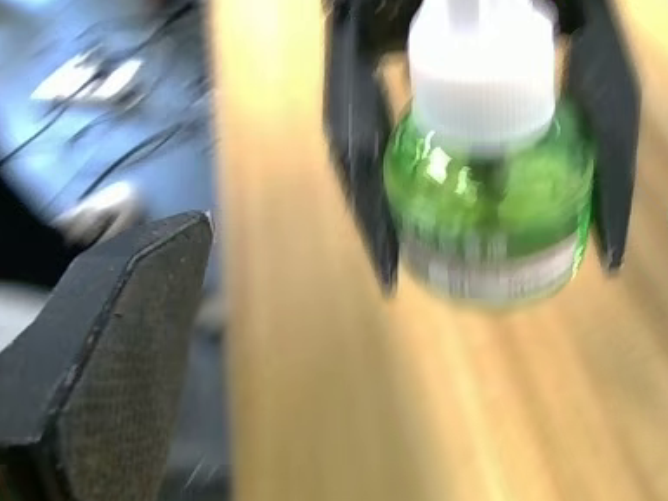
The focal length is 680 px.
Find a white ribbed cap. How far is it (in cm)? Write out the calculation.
Pixel: (483, 28)
Edges: (415, 19), (552, 19)
Size in the image = 552 - 415 = 137 px
Physical size ~ 2.3 cm
Depth = focal length * physical size / size in the image = 680 * 2.3 / 137 = 11.4 cm
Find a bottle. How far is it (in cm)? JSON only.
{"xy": [486, 158], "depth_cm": 11.7}
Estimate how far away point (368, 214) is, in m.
0.140
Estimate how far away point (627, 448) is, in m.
0.257
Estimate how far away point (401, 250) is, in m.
0.136
